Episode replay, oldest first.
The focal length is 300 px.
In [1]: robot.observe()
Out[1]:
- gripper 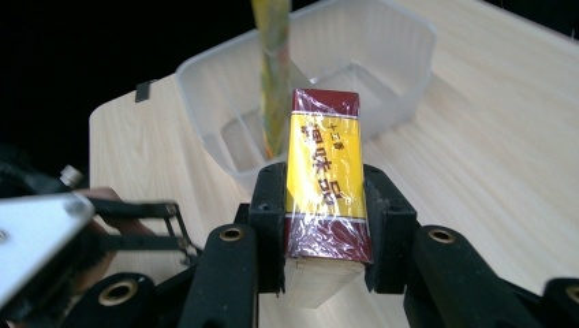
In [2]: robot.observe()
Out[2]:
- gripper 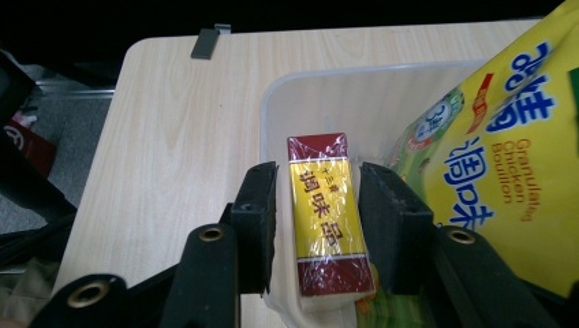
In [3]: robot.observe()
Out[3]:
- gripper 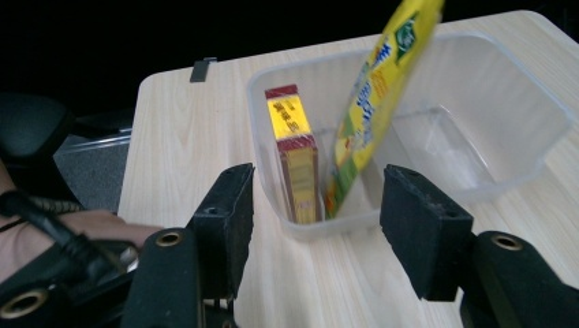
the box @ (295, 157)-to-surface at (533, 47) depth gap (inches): 9
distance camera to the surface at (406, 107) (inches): 14
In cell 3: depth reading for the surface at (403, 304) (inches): 9
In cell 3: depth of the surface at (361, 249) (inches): 11
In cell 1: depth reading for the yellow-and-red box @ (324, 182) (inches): 4
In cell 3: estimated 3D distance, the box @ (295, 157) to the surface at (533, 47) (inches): 17
